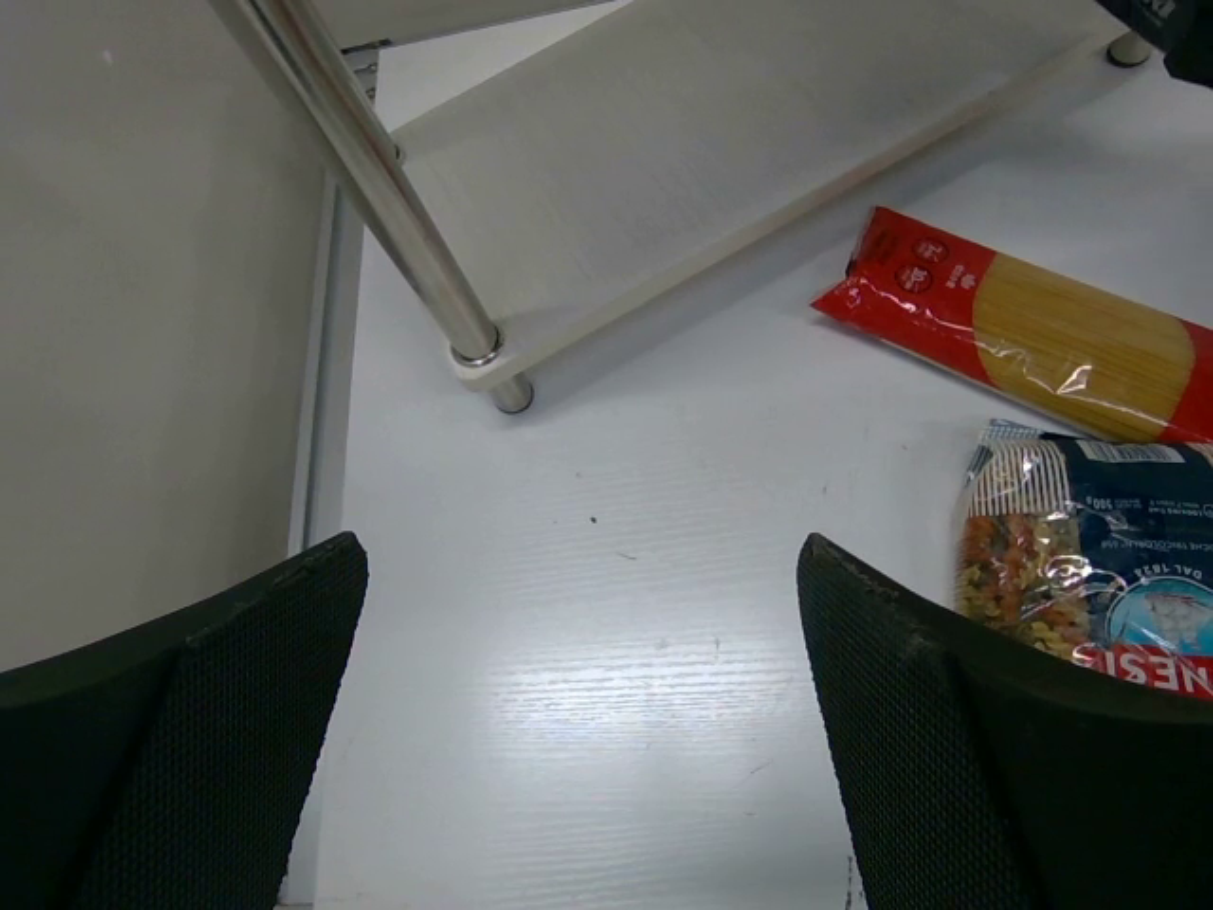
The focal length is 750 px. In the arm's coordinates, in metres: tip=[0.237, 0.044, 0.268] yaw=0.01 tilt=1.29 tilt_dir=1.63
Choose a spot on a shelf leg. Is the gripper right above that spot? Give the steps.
Shelf leg: at (285, 36)
Spot straight below the gripper: (681, 691)
Offset right in the image ~ -0.092 m
Offset up in the image ~ 0.161 m
Image right, in the arm's axes = (cos(yaw), sin(yaw)) = (cos(0.01), sin(0.01)) = (1.000, 0.010)
Image up, in the arm's axes = (-sin(yaw), cos(yaw)) = (-0.010, 1.000)
Move = offset right * image right + offset up * image up = -0.092 * (1.000, 0.010) + 0.161 * (-0.010, 1.000) = (-0.094, 0.160) m
Goal = tip + move = (0.237, 0.044) + (-0.094, 0.160) = (0.143, 0.204) m
Length of the move = sqrt((-0.094)**2 + 0.160**2) = 0.186 m
Lined up (within 0.02 m)? 0.186 >= 0.02, so no
